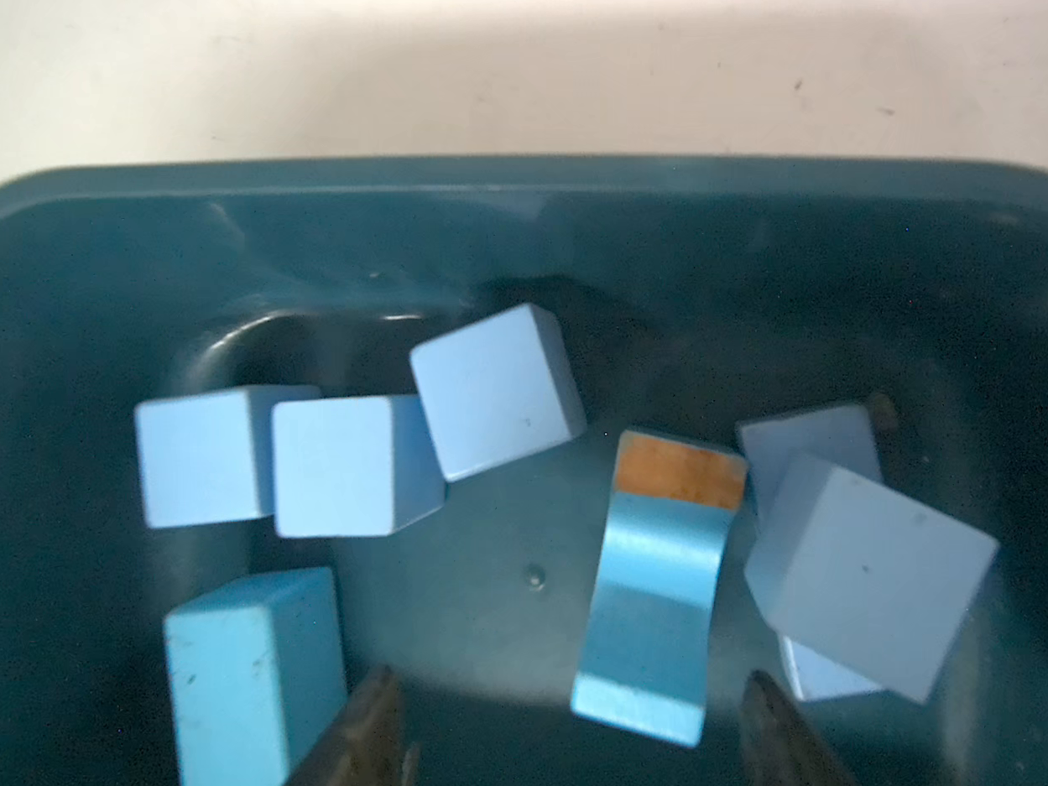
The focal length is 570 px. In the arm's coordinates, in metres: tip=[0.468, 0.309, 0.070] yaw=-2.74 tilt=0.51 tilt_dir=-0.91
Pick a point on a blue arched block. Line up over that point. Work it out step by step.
Blue arched block: at (658, 580)
Spot straight below the gripper: (597, 634)
Error right in the image ≈ 0.013 m
Error up in the image ≈ 0.011 m
Image right, in the arm's axes = (cos(yaw), sin(yaw)) = (cos(-2.74), sin(-2.74)) = (-0.920, -0.391)
Image up, in the arm's axes = (-sin(yaw), cos(yaw)) = (0.391, -0.920)
Move = error right * image right + error up * image up = 0.013 * (-0.920, -0.391) + 0.011 * (0.391, -0.920) = (-0.008, -0.015) m
Goal = tip + move = (0.468, 0.309) + (-0.008, -0.015) = (0.460, 0.294) m
Length of the move = sqrt((-0.008)^2 + (-0.015)^2) = 0.017 m
Lined up already (within 0.02 m)? 0.017 < 0.02, so yes
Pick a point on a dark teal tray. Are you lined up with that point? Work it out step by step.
Dark teal tray: at (553, 179)
Spot straight below the gripper: (597, 634)
Error right in the image ≈ -0.003 m
Error up in the image ≈ 0.080 m
Image right, in the arm's axes = (cos(yaw), sin(yaw)) = (cos(-2.74), sin(-2.74)) = (-0.920, -0.391)
Image up, in the arm's axes = (-sin(yaw), cos(yaw)) = (0.391, -0.920)
Move = error right * image right + error up * image up = -0.003 * (-0.920, -0.391) + 0.080 * (0.391, -0.920) = (0.034, -0.072) m
Goal = tip + move = (0.468, 0.309) + (0.034, -0.072) = (0.502, 0.237) m
Length of the move = sqrt(0.034^2 + (-0.072)^2) = 0.080 m
Lined up (within 0.02 m)? 0.080 >= 0.02, so no
